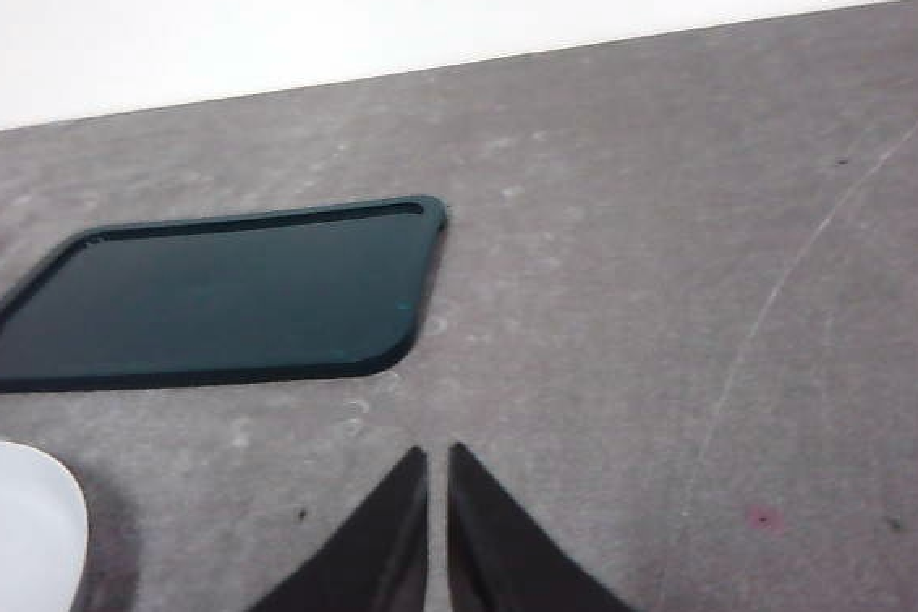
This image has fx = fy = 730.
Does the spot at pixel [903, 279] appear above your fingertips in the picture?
Yes.

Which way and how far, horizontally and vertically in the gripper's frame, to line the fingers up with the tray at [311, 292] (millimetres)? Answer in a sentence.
To line the gripper up with the tray at [311, 292] in its own frame, it should move 67 millimetres left and 70 millimetres down.

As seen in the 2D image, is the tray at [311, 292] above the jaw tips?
Yes.

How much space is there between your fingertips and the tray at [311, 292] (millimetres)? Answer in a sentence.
The tray at [311, 292] is located 283 millimetres from the end effector's fingertips.

